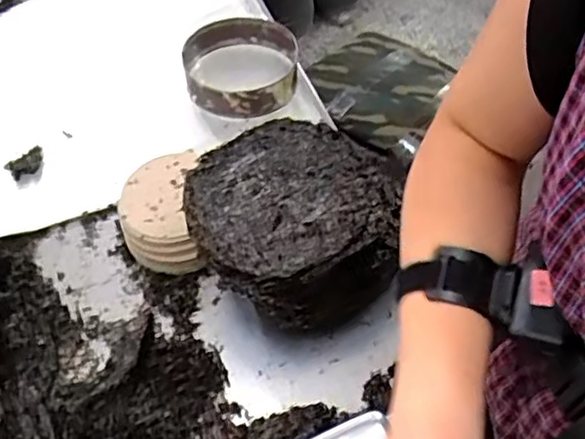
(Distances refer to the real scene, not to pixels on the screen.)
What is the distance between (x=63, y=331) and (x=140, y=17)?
781 mm

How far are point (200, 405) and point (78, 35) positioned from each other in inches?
34.56

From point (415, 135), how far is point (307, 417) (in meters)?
0.63

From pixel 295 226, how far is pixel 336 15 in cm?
181.3

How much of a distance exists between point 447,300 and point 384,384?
346 millimetres

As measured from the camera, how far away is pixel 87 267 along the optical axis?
0.81m

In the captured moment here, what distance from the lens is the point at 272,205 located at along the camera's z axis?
0.67 metres

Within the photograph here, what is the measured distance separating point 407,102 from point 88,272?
26.51 inches

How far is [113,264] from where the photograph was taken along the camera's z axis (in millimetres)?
816

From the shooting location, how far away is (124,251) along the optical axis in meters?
0.83

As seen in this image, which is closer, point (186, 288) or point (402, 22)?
point (186, 288)

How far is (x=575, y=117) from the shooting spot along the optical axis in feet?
0.98

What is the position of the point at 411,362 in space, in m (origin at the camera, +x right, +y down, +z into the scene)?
(0.072, 0.086, 0.377)

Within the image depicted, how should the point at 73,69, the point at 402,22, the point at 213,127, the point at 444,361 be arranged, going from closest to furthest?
the point at 444,361
the point at 213,127
the point at 73,69
the point at 402,22

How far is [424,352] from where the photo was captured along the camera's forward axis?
37.4 cm

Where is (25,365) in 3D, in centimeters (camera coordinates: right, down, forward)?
(-30.1, 16.5, 71.2)

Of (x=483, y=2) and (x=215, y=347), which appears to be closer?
(x=215, y=347)

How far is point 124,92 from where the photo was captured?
142.1 centimetres

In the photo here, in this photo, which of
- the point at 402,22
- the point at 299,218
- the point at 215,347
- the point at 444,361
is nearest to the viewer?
the point at 444,361

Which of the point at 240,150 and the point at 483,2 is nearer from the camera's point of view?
the point at 240,150

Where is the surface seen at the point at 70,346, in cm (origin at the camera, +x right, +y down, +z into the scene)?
(-26.2, 15.0, 74.2)

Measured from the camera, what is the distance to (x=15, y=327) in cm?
74.2

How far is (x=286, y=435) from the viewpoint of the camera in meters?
0.66
